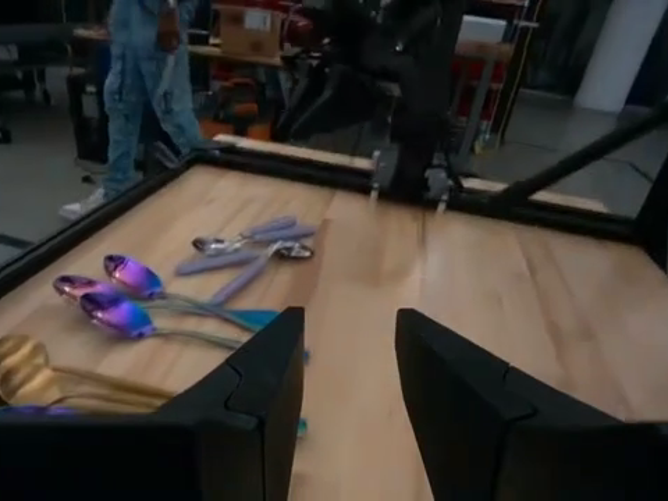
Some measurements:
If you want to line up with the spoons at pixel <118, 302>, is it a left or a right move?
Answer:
Left
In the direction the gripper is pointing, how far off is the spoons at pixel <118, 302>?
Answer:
259 mm
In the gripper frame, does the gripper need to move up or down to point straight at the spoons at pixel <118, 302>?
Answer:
Down
